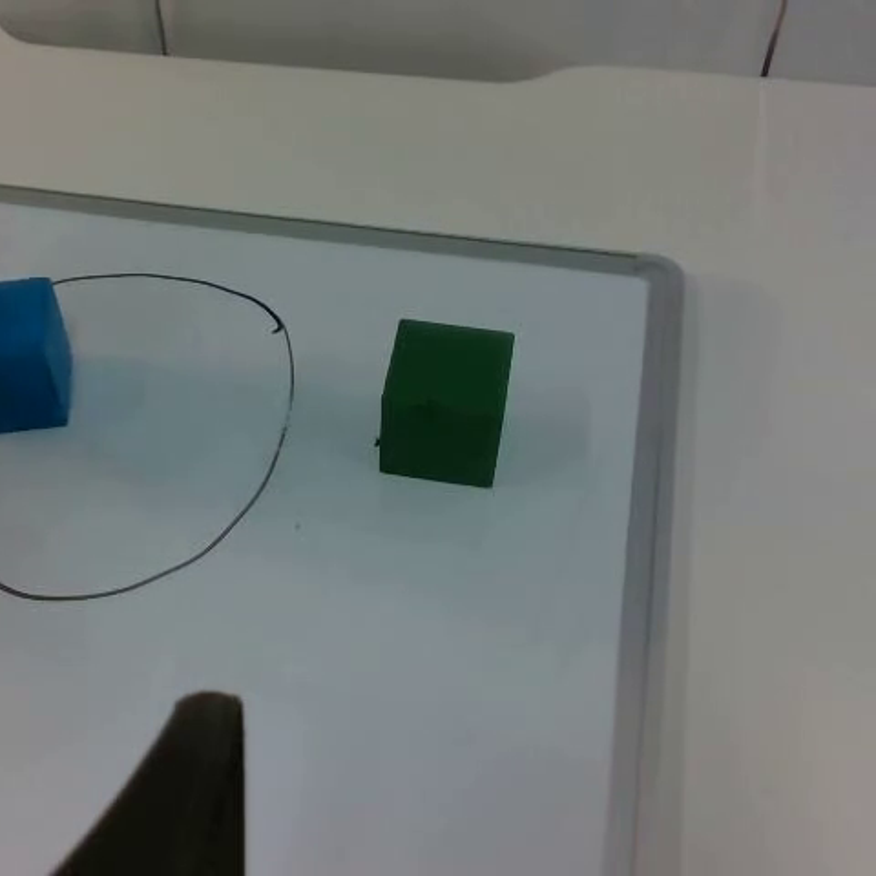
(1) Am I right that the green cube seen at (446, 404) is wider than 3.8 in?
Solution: Nope.
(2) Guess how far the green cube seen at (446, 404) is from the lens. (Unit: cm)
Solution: It's 44.5 cm away.
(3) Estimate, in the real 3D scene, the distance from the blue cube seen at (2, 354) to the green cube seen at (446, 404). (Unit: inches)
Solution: roughly 7.4 in
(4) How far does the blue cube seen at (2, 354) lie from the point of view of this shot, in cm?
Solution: It's about 47.6 cm away.
